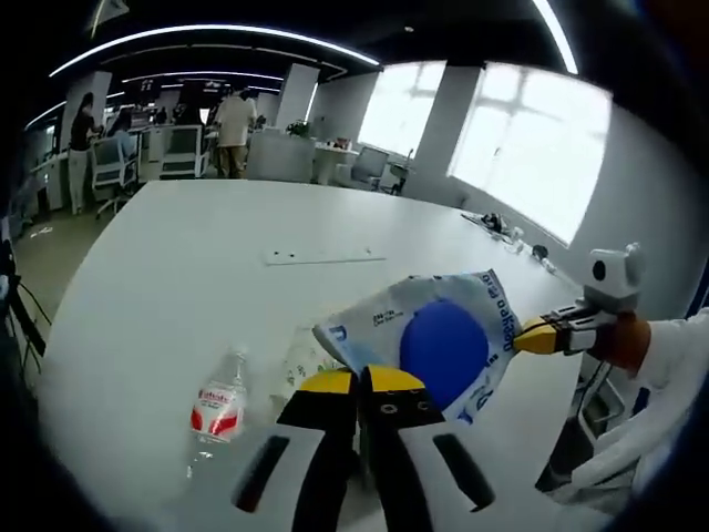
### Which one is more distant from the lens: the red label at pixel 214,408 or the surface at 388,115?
the surface at 388,115

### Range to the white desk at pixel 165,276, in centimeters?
about 29.8cm

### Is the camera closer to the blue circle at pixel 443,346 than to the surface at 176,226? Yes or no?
yes

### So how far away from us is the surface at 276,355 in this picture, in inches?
about 10.6in

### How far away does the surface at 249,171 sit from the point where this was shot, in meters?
about 1.312m

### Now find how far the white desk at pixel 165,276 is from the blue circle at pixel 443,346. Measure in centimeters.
about 42.6cm

